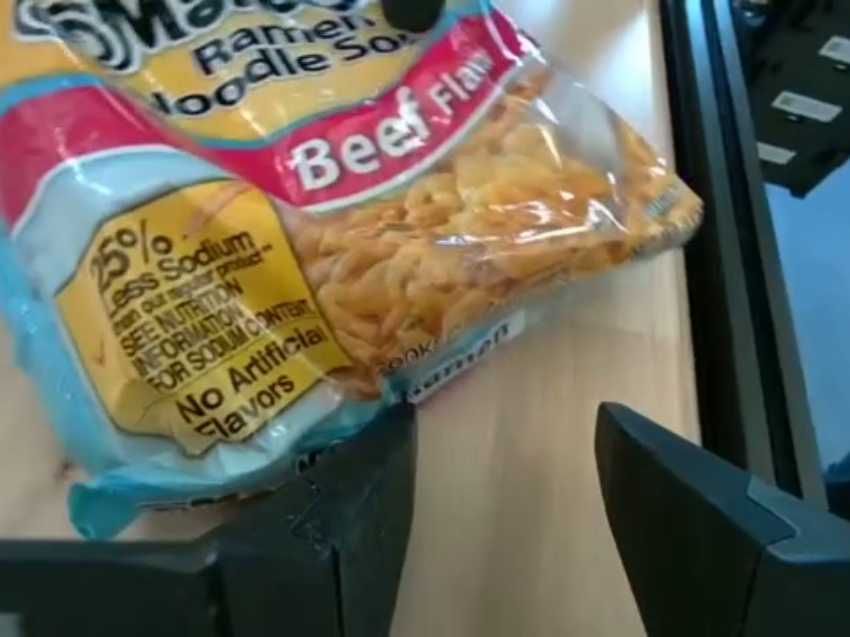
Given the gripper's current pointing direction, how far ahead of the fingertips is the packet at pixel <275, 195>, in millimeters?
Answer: About 8 mm.
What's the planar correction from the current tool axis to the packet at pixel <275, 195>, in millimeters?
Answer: Left 42 mm, up 42 mm.
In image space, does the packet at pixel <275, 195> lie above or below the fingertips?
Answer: Above.
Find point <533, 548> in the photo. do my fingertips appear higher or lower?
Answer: Higher.
